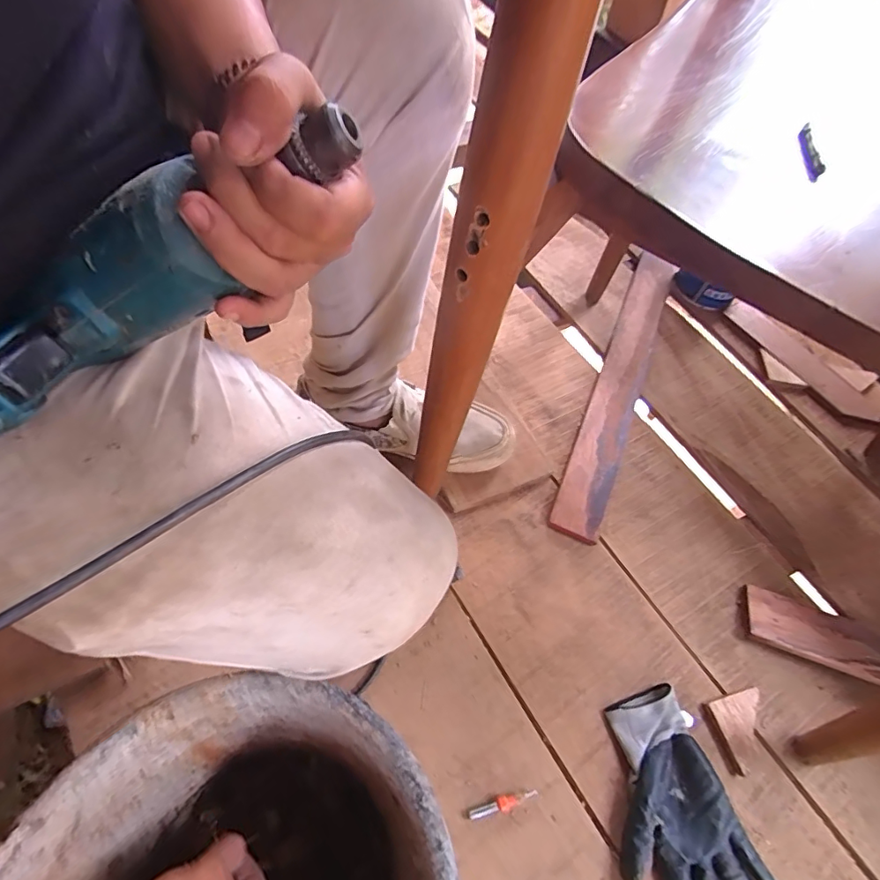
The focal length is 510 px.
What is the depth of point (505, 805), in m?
0.47
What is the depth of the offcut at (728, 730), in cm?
53.7
